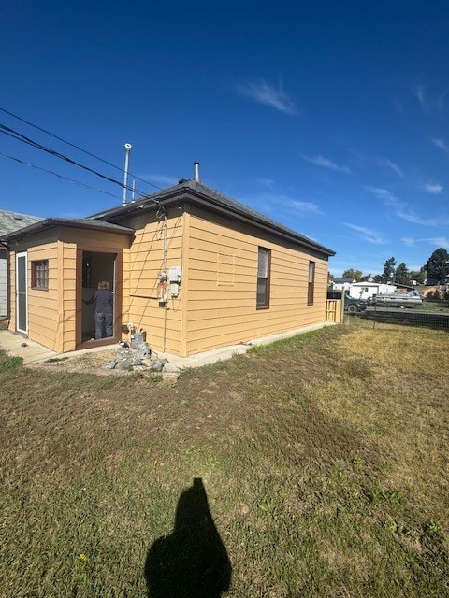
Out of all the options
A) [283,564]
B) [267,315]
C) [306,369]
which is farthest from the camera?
[267,315]

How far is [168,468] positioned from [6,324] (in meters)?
9.98

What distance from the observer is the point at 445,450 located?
10.2 ft

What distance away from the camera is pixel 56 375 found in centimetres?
482

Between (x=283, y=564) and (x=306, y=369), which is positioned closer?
(x=283, y=564)

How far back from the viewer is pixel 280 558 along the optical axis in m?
1.82

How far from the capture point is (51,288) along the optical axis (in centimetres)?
634

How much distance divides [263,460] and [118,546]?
1450 mm

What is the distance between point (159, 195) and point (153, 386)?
4.28m

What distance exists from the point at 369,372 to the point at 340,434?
316 centimetres

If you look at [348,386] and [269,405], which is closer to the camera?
[269,405]

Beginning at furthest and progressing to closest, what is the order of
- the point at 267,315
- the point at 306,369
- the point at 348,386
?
the point at 267,315 > the point at 306,369 > the point at 348,386

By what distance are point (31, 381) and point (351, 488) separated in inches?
186

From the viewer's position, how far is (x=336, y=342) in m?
9.19

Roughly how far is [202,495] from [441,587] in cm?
162

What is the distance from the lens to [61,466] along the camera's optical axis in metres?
2.60

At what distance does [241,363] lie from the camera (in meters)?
6.09

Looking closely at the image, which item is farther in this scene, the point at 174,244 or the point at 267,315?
the point at 267,315

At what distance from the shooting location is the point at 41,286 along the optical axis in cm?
707

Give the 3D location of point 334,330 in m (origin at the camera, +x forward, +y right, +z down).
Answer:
(11.73, 4.57, 1.30)

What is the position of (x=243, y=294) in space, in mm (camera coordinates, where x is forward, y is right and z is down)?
(7883, 536, -118)

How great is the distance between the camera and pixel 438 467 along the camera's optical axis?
2805 millimetres

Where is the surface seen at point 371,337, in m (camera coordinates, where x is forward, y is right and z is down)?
(10.17, 5.32, 1.40)
